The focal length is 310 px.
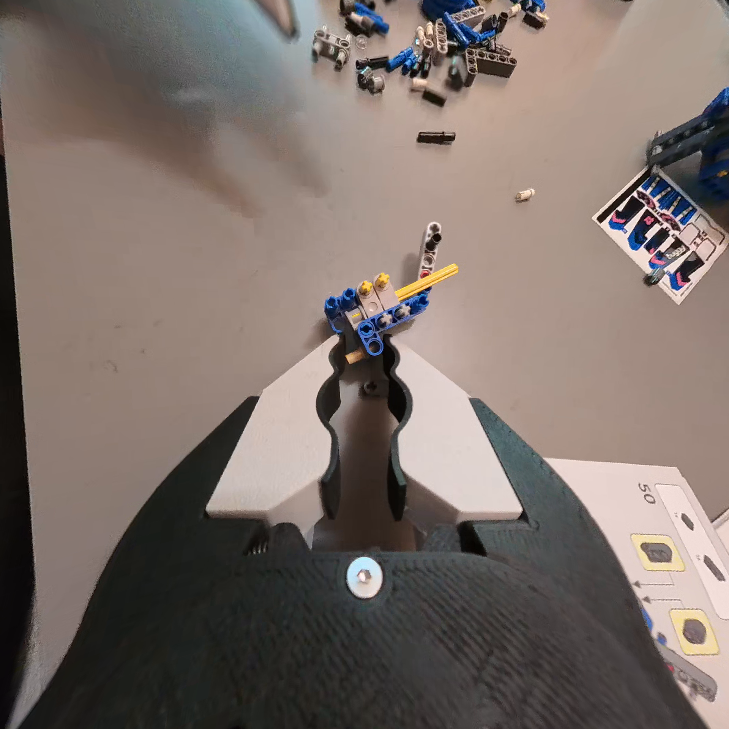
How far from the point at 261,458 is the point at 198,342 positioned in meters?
0.094

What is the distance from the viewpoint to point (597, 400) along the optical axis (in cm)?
17.2

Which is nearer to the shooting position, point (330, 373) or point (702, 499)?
point (330, 373)

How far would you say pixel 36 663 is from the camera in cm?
12.0

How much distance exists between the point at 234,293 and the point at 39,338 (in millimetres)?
83

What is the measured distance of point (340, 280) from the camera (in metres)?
0.164

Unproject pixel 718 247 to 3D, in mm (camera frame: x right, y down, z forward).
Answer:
(250, -82, 216)

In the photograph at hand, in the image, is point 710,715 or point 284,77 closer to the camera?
point 710,715

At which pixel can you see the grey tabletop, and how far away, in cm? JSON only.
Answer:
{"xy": [197, 300], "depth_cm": 14.9}

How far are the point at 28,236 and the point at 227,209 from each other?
8.9 centimetres

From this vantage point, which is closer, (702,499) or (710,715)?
(710,715)

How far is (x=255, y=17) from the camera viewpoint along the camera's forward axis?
7.74 inches

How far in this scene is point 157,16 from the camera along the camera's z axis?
0.184 meters

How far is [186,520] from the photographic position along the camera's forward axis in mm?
61

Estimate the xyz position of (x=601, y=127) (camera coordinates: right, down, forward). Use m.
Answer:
(0.175, -0.176, 0.227)

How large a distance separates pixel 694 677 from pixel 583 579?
14.3cm

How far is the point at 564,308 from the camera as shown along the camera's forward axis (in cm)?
18.3

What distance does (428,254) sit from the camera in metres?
0.156
